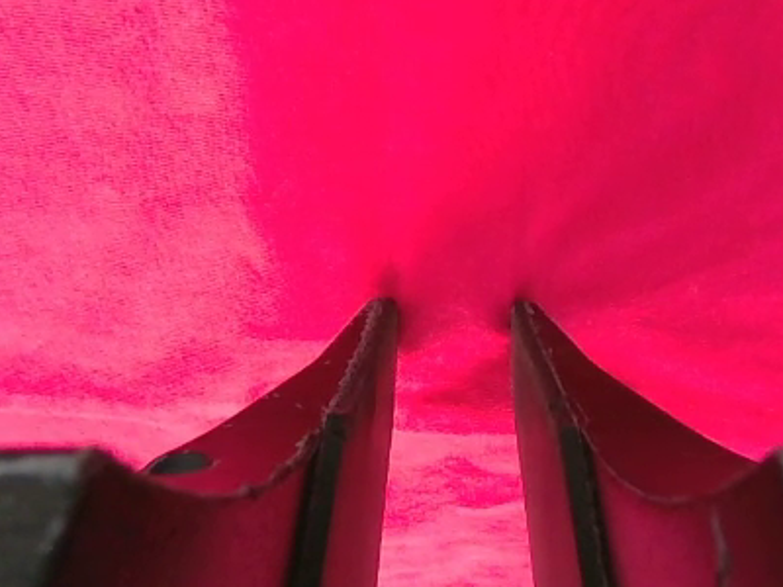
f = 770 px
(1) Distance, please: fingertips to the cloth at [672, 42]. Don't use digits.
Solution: Seven centimetres
